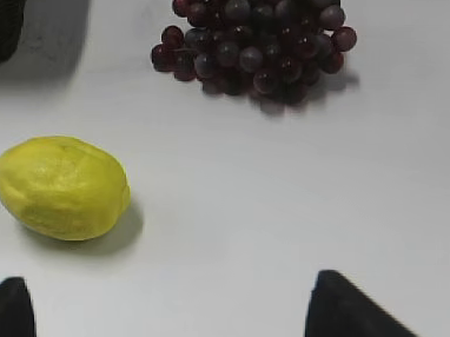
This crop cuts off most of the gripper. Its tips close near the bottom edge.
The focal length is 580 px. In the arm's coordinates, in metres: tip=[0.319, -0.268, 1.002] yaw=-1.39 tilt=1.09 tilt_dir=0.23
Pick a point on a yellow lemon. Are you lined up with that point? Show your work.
Yellow lemon: pixel (61, 187)
Spot straight below the gripper: below the image
Offset right in the image: about -0.081 m
Offset up in the image: about 0.179 m
Image right, in the arm's axes = (cos(yaw), sin(yaw)) = (cos(-1.39), sin(-1.39)) = (0.180, -0.984)
Image up, in the arm's axes = (-sin(yaw), cos(yaw)) = (0.984, 0.180)
Move = offset right * image right + offset up * image up = -0.081 * (0.180, -0.984) + 0.179 * (0.984, 0.180) = (0.162, 0.112) m
Goal = tip + move = (0.319, -0.268) + (0.162, 0.112) = (0.481, -0.156) m
Length of the move = sqrt(0.162^2 + 0.112^2) = 0.197 m
Lined up (within 0.02 m)? 0.197 >= 0.02, so no
